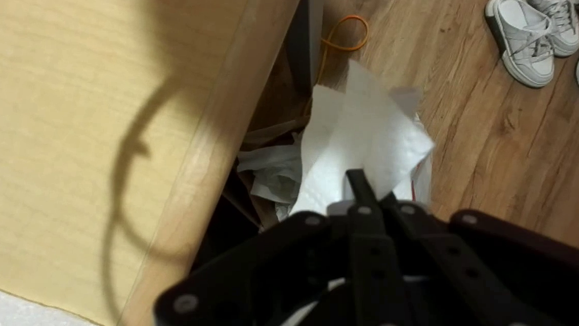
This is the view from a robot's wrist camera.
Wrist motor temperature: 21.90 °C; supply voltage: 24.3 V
Which one is less deep in the scene, the table located at (71,77) or the white crumpled paper located at (277,169)?

The table sits closer.

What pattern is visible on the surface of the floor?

Wood grain

Camera distance of the point at (373,238)?

Approximately 10.4 centimeters.

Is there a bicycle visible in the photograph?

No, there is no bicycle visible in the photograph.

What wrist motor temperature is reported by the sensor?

21.90 °C

The point at (504,6) vs the point at (323,226): is the first one farther from the camera? Yes or no?

yes

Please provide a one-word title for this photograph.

Disposal

